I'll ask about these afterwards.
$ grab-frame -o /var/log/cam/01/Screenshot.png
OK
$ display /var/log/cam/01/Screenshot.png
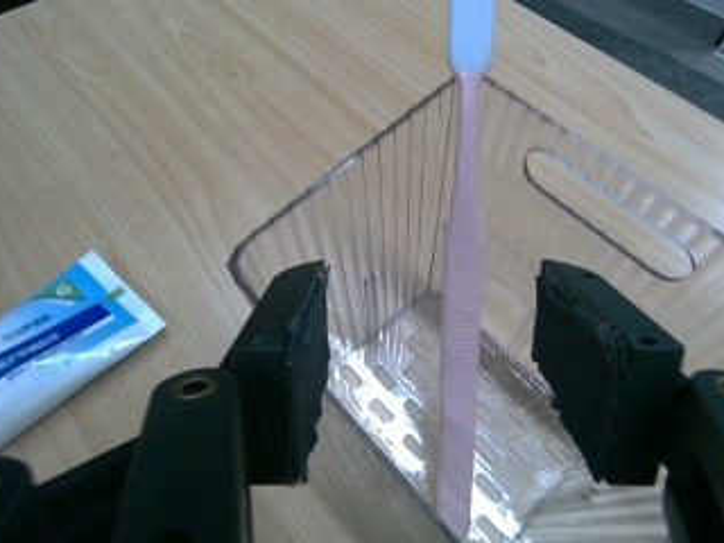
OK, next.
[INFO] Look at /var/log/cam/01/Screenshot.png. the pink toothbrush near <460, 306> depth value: 14 cm.
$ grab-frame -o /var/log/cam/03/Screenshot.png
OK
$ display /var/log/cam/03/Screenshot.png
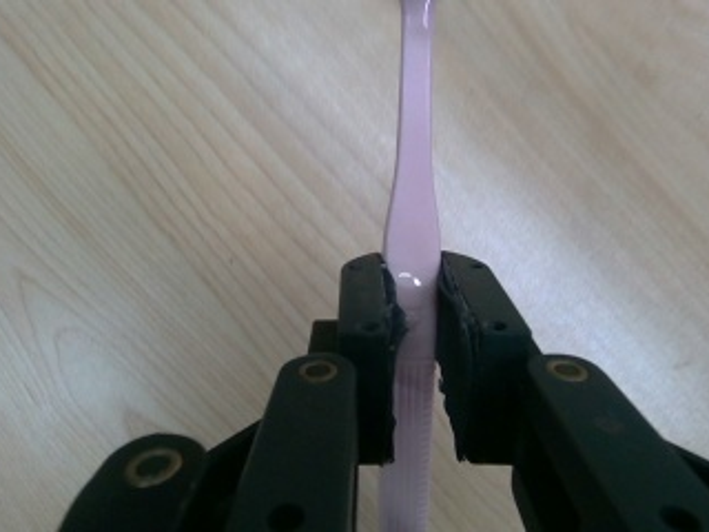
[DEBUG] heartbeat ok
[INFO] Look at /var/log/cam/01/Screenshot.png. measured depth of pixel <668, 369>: 7 cm.
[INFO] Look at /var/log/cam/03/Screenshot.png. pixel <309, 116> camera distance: 20 cm.
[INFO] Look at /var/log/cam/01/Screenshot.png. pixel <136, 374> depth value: 22 cm.
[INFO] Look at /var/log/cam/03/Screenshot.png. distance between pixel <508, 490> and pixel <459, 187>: 11 cm.
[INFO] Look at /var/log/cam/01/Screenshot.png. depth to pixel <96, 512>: 6 cm.
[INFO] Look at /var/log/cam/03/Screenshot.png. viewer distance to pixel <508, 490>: 17 cm.
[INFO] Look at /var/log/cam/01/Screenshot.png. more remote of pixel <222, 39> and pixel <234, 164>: Pixel <222, 39>.
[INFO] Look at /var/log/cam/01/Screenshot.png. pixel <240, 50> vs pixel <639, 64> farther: Pixel <639, 64>.
